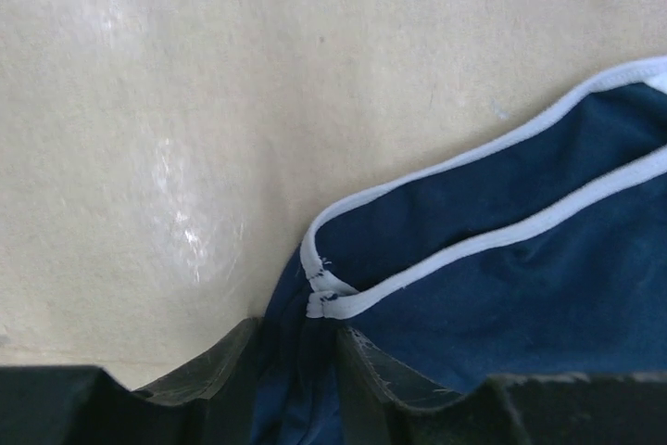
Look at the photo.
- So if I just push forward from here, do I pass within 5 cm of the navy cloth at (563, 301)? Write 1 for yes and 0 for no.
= 0
